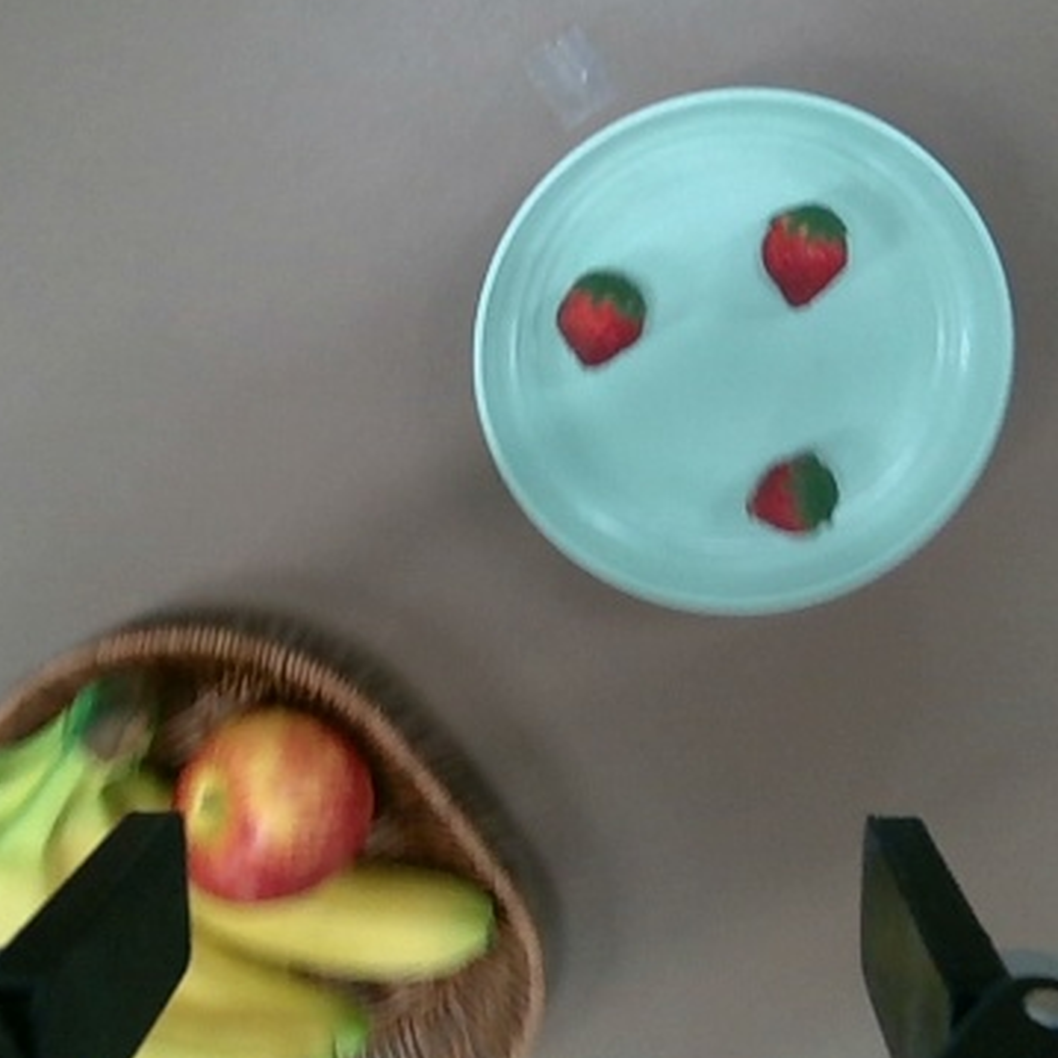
Q: Would tapping the small red strawberry at (806, 246) from the left move it closer to the middle of the image?
A: no
Q: A tally swapped the sizes of the two items. Which item, the mint-green plate at (635, 455) or the small red strawberry at (806, 246), did it record as the small one?
A: the mint-green plate
Q: Is it false that the small red strawberry at (806, 246) is smaller than the mint-green plate at (635, 455) in real life?
A: no
